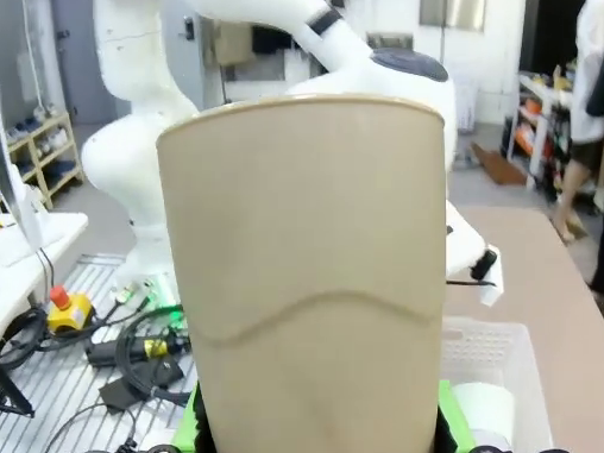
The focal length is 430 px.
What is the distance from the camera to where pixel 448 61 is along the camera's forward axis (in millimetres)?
3474

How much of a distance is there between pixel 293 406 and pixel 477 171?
3.056 metres

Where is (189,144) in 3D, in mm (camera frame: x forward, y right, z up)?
(82, -22, 16)

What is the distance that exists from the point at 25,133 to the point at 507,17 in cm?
387.2

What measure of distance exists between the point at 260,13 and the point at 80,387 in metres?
0.666

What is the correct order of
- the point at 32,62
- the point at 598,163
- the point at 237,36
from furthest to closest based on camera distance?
the point at 237,36
the point at 32,62
the point at 598,163

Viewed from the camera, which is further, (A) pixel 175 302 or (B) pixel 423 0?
(B) pixel 423 0

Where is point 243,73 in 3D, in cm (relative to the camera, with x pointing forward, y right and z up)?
(372.7, -53.4, 138.8)

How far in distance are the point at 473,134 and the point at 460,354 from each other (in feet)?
11.317

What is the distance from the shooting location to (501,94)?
355.2cm

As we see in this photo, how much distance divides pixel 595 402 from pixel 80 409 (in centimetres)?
79.3

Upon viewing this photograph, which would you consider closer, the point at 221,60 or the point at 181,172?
the point at 181,172

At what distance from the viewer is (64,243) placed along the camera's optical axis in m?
0.968

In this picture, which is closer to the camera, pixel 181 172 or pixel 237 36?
pixel 181 172

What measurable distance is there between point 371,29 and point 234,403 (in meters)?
3.810

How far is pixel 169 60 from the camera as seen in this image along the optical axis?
3333mm

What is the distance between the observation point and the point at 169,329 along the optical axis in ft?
2.481

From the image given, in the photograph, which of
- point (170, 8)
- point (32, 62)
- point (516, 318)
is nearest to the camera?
point (516, 318)

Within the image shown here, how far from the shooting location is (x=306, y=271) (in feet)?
0.259

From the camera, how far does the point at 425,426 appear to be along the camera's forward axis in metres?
0.096

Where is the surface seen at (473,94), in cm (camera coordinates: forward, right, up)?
(340.2, 145.4, 115.5)

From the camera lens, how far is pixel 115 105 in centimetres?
393.4

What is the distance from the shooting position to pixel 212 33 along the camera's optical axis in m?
3.287
